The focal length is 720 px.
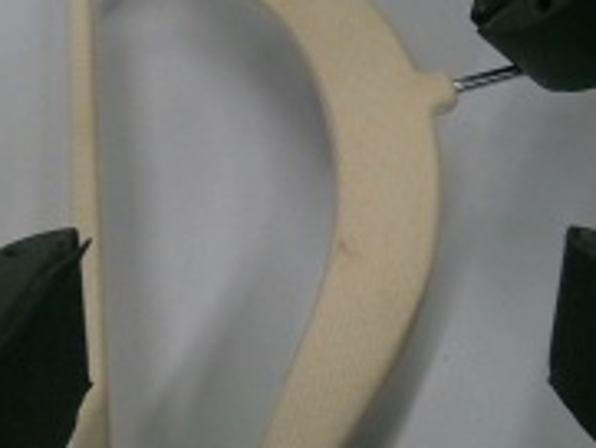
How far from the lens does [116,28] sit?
0.609ft

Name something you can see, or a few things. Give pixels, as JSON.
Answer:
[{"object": "cream hanger", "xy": [363, 219]}]

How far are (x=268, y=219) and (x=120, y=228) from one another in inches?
1.29

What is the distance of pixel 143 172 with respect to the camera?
16.3 centimetres

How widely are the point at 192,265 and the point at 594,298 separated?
3.28 inches

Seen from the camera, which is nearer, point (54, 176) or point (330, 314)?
point (330, 314)

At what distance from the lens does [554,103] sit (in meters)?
0.179

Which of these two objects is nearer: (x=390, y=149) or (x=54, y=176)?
(x=390, y=149)

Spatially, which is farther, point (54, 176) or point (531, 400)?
point (54, 176)

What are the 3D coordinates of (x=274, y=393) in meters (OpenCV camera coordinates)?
(-0.005, 0.033, 0.138)

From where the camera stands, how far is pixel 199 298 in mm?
147

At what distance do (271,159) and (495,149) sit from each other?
0.052m

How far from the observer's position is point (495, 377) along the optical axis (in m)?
0.142

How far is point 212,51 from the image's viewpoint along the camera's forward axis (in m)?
0.183

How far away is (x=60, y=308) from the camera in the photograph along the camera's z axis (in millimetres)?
86

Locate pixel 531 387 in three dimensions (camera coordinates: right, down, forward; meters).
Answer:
(0.045, 0.032, 0.142)

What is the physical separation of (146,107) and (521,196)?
0.090 m

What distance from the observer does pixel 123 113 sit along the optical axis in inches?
6.74
